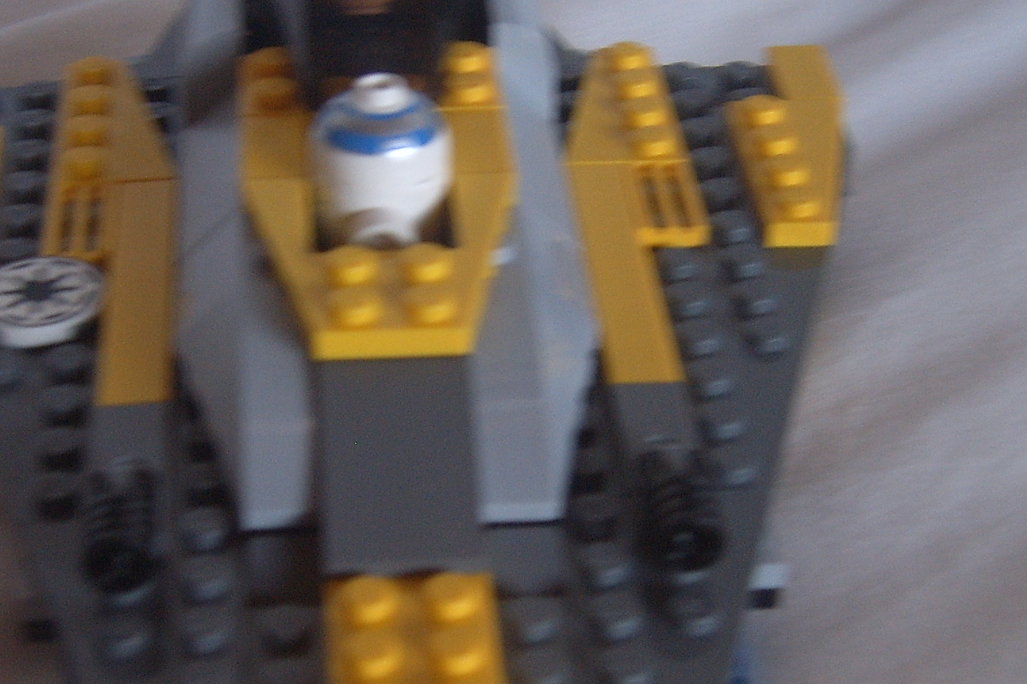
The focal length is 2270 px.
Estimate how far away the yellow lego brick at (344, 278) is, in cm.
26.3
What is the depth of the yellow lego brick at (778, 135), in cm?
29.9
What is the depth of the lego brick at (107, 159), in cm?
29.4
